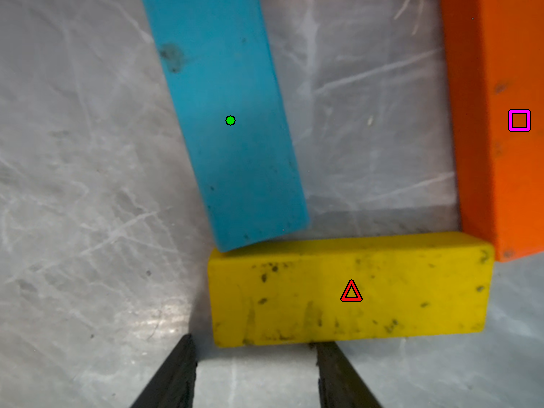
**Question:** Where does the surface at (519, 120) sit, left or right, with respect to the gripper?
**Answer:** right

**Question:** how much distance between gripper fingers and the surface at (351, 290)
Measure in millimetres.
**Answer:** 43 mm

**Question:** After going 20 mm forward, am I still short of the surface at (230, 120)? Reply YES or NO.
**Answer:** NO

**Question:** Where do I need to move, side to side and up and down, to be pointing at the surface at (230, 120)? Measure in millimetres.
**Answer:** left by 9 mm, then up by 78 mm

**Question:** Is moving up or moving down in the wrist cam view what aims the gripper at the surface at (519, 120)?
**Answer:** up

